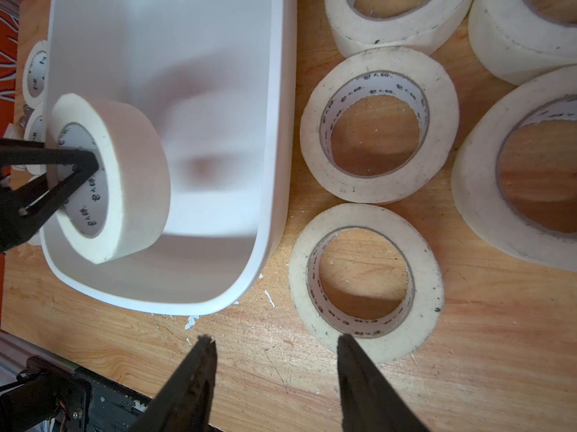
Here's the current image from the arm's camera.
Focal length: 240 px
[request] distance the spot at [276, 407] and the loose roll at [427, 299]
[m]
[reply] About 0.19 m apart.
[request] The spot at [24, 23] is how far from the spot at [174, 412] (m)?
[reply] I get 0.88 m.
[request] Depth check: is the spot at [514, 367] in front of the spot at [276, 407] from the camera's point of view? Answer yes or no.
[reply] yes
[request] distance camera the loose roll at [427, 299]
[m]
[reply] About 0.18 m.
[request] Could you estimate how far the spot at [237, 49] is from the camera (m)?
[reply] The spot at [237, 49] sits about 0.28 m away.
